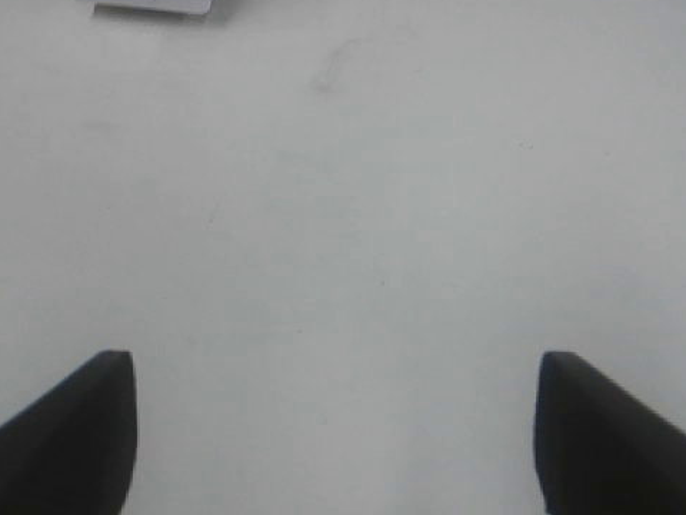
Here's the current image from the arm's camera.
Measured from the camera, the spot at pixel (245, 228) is 41.1cm away.
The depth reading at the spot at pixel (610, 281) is 40.2cm.
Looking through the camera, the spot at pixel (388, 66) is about 48.2cm away.
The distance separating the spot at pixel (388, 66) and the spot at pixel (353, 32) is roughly 4.0cm.
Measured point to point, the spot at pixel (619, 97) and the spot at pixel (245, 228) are 26.6cm apart.
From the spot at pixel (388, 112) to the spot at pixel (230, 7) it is 14.7cm.
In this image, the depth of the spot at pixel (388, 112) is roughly 46.1cm.
